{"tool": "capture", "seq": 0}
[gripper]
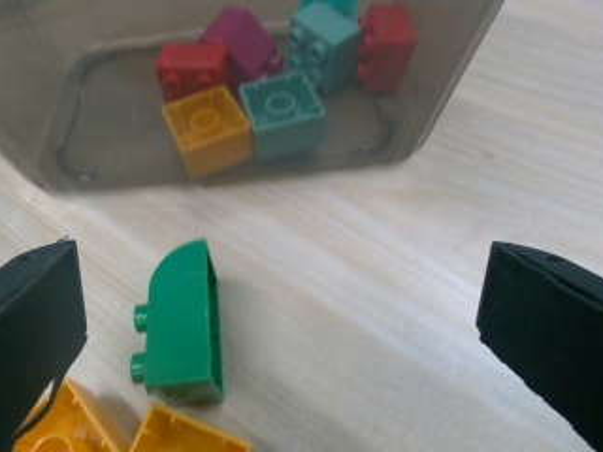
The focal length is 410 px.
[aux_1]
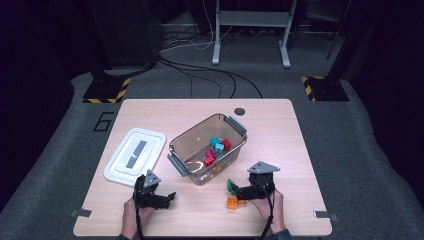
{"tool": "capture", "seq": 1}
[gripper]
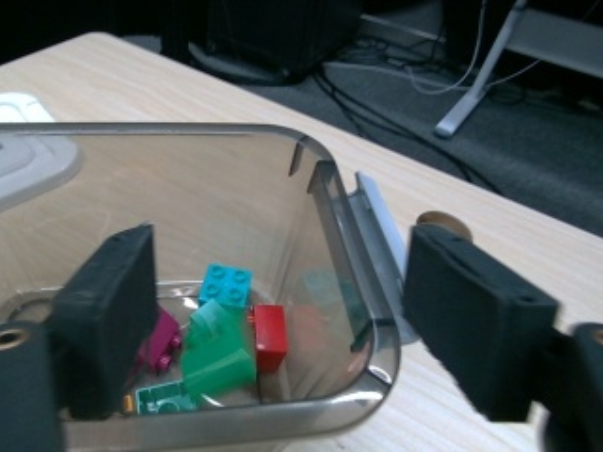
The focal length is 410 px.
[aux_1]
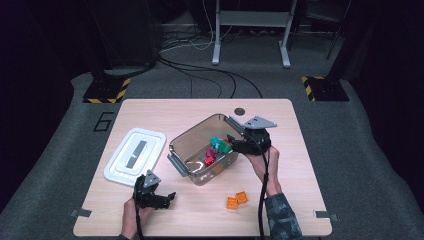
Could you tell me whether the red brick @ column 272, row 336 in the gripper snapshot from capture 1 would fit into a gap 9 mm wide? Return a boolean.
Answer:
False
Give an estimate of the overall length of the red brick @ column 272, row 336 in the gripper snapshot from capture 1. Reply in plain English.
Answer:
A ruler laid along the red brick @ column 272, row 336 in the gripper snapshot from capture 1 would read about 42 mm.
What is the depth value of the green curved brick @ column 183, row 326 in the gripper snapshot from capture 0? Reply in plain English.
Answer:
In camera coordinates, the green curved brick @ column 183, row 326 in the gripper snapshot from capture 0 has a depth of 124 mm.
